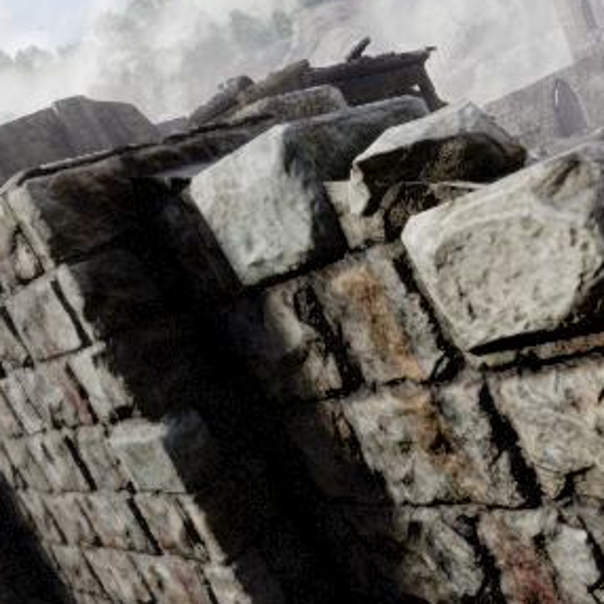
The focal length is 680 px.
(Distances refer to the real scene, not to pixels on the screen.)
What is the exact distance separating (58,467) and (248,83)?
14.4 metres

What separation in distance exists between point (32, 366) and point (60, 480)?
730mm

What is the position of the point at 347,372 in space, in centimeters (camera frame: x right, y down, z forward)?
(18, 25, 244)

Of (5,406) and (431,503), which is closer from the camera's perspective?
(431,503)

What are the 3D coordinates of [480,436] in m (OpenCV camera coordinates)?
(0.58, 0.43, 2.12)

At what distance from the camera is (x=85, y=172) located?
2.79 metres

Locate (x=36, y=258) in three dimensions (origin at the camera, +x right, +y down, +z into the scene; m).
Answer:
(-0.98, -0.17, 2.80)

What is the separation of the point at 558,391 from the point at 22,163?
30.0 m

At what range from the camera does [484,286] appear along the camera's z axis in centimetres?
182

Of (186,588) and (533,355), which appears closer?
(533,355)

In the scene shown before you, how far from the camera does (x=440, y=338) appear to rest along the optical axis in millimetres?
2068

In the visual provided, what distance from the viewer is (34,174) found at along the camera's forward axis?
2.68m

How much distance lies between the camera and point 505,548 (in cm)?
224

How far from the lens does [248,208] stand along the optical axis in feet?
7.80

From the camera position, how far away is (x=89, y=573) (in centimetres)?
550

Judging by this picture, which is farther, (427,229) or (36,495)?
(36,495)

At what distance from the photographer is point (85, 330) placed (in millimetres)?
2779

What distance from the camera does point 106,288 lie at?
2740 mm

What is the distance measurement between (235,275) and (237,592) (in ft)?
4.19

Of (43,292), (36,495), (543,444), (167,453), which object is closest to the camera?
(543,444)

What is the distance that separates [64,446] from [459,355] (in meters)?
2.18

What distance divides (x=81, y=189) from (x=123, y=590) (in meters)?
2.17

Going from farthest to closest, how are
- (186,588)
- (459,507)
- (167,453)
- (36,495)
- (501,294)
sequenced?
(36,495)
(186,588)
(167,453)
(459,507)
(501,294)
